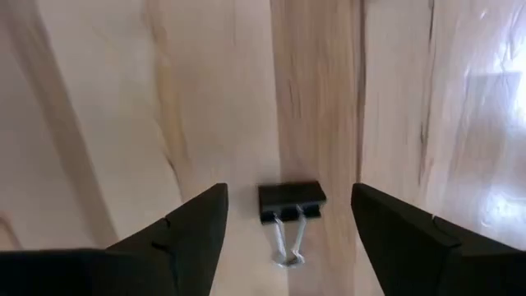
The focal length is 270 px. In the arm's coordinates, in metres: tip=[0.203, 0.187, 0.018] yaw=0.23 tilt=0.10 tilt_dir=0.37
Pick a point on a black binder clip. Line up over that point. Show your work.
Black binder clip: pixel (292, 200)
Spot straight below the gripper: (283, 165)
Error right in the picture ~ 0.004 m
Error up in the picture ~ -0.016 m
Picture right, in the arm's axes = (cos(yaw), sin(yaw)) = (cos(0.23), sin(0.23)) = (0.974, 0.228)
Picture up, in the arm's axes = (-sin(yaw), cos(yaw)) = (-0.228, 0.974)
Move = error right * picture right + error up * picture up = 0.004 * (0.974, 0.228) + (-0.016) * (-0.228, 0.974) = (0.008, -0.015) m
Goal = tip + move = (0.203, 0.187) + (0.008, -0.015) = (0.211, 0.172) m
Distance to move = sqrt(0.008**2 + (-0.015)**2) = 0.017 m
Lined up to begin with (within 0.02 m)? 0.017 < 0.02, so yes
